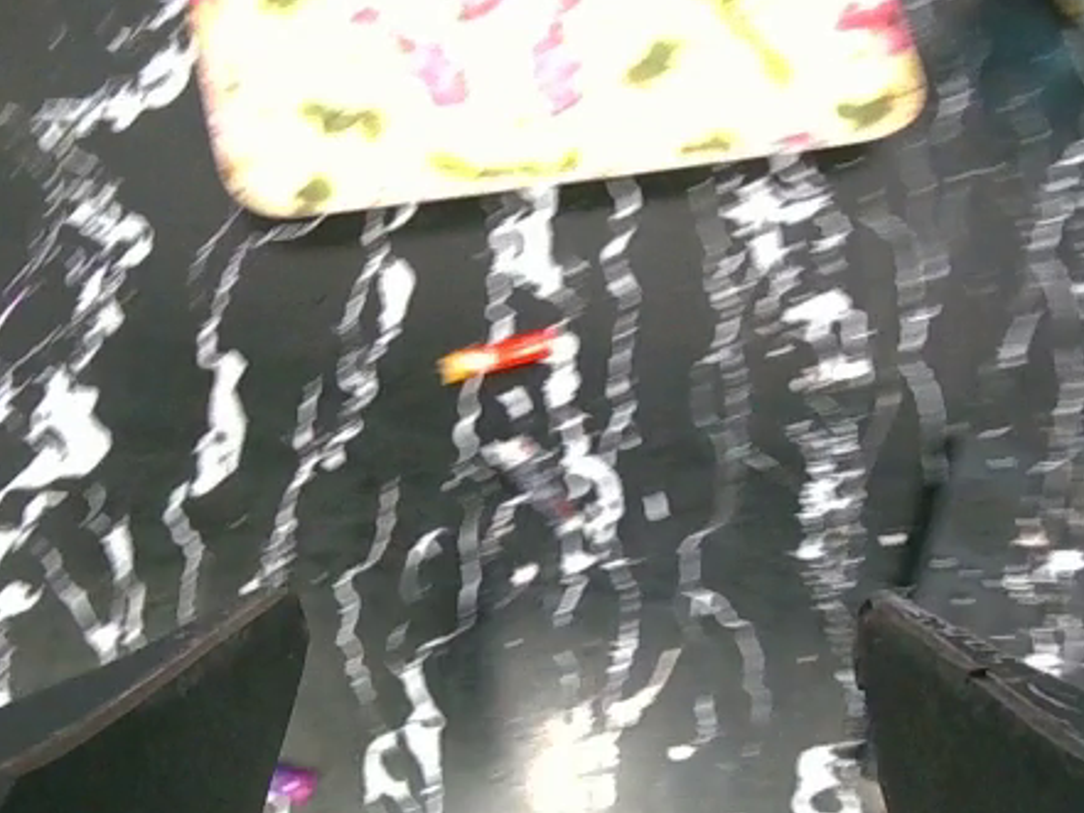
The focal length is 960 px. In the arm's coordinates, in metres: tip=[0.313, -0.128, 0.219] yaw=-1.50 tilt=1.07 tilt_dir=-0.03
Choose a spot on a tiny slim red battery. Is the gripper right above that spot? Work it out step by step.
Tiny slim red battery: at (500, 352)
Spot straight below the gripper: (463, 652)
Error right in the image ~ 0.009 m
Error up in the image ~ 0.117 m
Image right, in the arm's axes = (cos(yaw), sin(yaw)) = (cos(-1.50), sin(-1.50)) = (0.071, -0.997)
Image up, in the arm's axes = (-sin(yaw), cos(yaw)) = (0.997, 0.071)
Move = error right * image right + error up * image up = 0.009 * (0.071, -0.997) + 0.117 * (0.997, 0.071) = (0.117, -0.001) m
New position = tip + move = (0.313, -0.128) + (0.117, -0.001) = (0.430, -0.129) m
Distance to move = sqrt(0.117**2 + (-0.001)**2) = 0.117 m
Lined up (within 0.02 m)? 0.117 >= 0.02, so no
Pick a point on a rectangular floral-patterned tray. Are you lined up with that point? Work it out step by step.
Rectangular floral-patterned tray: at (534, 40)
Spot straight below the gripper: (463, 652)
Error right in the image ~ 0.019 m
Error up in the image ~ 0.258 m
Image right, in the arm's axes = (cos(yaw), sin(yaw)) = (cos(-1.50), sin(-1.50)) = (0.071, -0.997)
Image up, in the arm's axes = (-sin(yaw), cos(yaw)) = (0.997, 0.071)
Move = error right * image right + error up * image up = 0.019 * (0.071, -0.997) + 0.258 * (0.997, 0.071) = (0.259, -0.001) m
New position = tip + move = (0.313, -0.128) + (0.259, -0.001) = (0.572, -0.129) m
Distance to move = sqrt(0.259**2 + (-0.001)**2) = 0.259 m
Lined up (within 0.02 m)? 0.259 >= 0.02, so no
